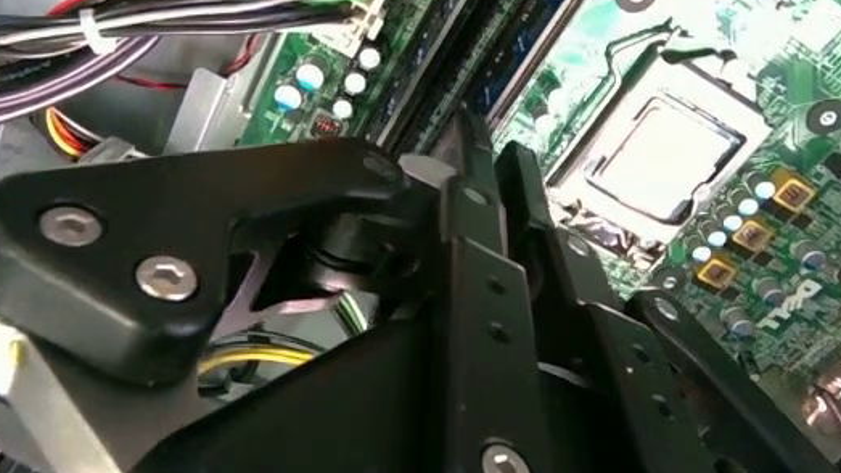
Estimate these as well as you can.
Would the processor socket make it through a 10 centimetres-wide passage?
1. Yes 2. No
1. Yes

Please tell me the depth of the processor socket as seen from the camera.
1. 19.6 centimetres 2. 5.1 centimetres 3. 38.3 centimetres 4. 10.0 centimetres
1. 19.6 centimetres

